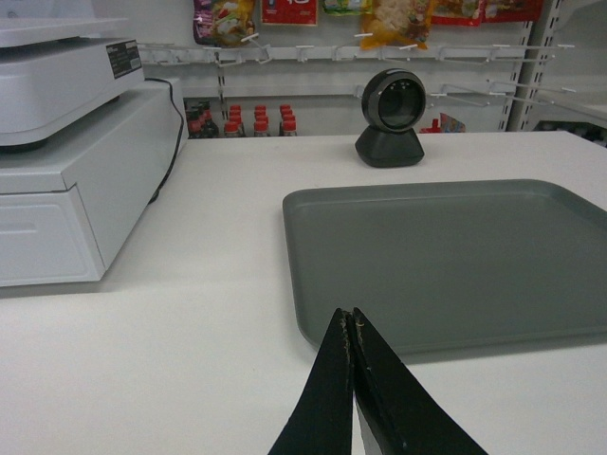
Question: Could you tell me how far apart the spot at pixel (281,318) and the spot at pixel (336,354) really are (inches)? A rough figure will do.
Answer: ~9in

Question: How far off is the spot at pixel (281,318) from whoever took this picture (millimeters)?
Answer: ~296mm

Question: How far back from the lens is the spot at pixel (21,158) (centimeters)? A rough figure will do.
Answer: ~28cm

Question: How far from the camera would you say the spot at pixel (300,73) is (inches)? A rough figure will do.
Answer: ~44in

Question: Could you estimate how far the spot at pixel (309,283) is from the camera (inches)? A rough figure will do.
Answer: ~13in

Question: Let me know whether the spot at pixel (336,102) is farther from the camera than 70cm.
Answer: yes

